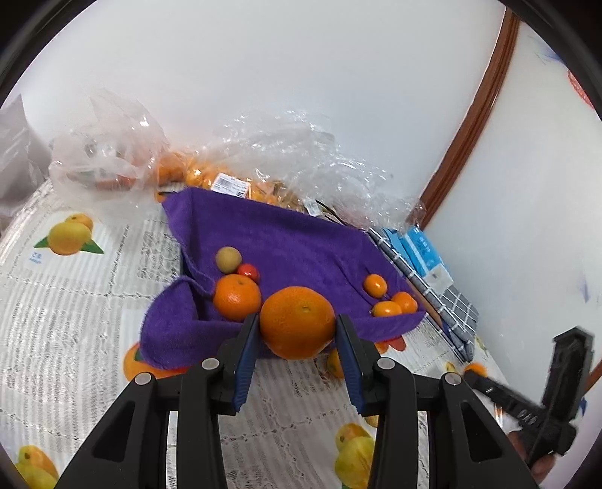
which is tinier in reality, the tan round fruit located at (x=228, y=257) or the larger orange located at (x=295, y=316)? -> the tan round fruit
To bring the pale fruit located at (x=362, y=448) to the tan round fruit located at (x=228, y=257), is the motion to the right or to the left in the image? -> left
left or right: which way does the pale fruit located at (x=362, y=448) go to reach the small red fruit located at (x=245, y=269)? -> left
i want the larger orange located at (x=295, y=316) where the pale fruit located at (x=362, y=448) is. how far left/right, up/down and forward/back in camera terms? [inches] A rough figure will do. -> right by 2 inches, down by 5 inches and forward by 1 inch
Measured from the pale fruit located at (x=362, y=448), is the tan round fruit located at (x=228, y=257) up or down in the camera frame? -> up
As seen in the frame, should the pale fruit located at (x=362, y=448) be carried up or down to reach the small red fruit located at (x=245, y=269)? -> up
